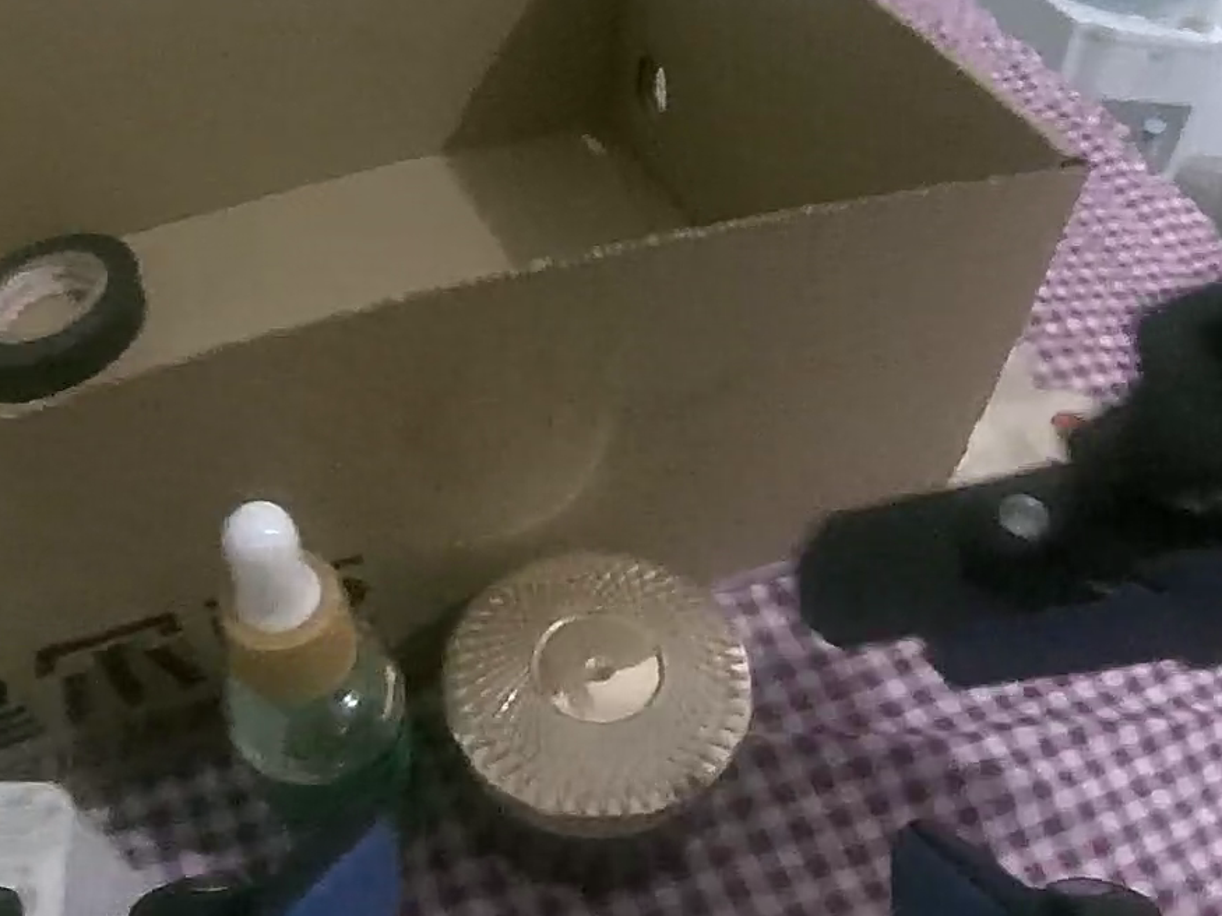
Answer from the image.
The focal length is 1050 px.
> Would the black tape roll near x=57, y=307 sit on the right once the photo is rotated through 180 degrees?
Yes
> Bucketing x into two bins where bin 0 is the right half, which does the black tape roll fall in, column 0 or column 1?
Column 1
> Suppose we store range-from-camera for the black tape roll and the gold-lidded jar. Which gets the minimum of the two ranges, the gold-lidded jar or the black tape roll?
The gold-lidded jar
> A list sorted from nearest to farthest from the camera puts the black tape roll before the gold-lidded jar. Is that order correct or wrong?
Wrong
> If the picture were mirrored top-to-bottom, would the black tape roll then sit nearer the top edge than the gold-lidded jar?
No
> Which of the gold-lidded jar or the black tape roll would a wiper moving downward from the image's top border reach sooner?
The black tape roll
